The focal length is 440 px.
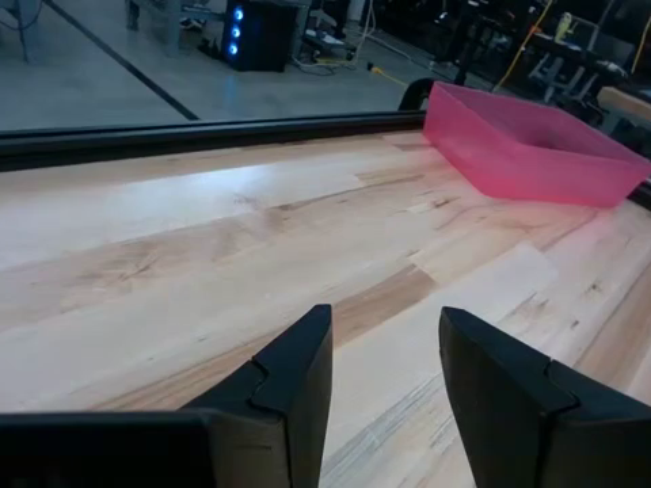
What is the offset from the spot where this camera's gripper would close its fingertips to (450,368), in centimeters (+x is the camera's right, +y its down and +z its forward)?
(1.2, 0.7, -1.5)

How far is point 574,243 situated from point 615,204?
16.0 cm

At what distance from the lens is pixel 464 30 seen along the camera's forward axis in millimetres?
4205

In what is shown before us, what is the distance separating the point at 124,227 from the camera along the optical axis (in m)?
0.28

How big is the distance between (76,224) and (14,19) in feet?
10.10

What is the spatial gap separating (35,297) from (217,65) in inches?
127.53

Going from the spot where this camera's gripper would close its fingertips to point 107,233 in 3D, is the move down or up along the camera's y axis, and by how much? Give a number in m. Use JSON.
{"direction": "up", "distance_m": 0.026}

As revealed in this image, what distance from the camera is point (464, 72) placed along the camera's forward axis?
421.8 centimetres

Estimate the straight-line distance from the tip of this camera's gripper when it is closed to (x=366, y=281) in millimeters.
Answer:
194

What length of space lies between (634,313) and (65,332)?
1.360 feet

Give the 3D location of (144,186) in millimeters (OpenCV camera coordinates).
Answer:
(-130, -42, 324)

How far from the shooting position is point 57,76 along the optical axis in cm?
233.1

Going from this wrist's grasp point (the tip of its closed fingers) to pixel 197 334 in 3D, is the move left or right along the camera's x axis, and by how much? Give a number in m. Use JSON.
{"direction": "left", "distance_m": 0.081}

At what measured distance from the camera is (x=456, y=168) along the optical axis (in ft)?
1.71

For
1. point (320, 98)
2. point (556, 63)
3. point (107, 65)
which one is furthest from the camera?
point (556, 63)

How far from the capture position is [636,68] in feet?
10.43

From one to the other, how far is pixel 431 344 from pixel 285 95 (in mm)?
2962

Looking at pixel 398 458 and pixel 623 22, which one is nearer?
pixel 398 458

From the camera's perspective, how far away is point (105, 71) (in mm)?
2540

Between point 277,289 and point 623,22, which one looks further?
point 623,22

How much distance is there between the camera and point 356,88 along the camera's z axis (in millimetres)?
3564

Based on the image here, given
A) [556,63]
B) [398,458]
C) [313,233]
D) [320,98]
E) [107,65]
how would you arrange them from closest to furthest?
1. [398,458]
2. [313,233]
3. [107,65]
4. [320,98]
5. [556,63]

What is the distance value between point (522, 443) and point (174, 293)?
0.22m

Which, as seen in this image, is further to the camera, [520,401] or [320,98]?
[320,98]

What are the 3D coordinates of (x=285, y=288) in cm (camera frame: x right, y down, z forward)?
(-2.5, 2.7, 27.5)

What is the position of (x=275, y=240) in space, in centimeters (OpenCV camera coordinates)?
(-3.4, -0.2, 31.2)

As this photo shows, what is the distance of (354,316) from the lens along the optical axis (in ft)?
0.89
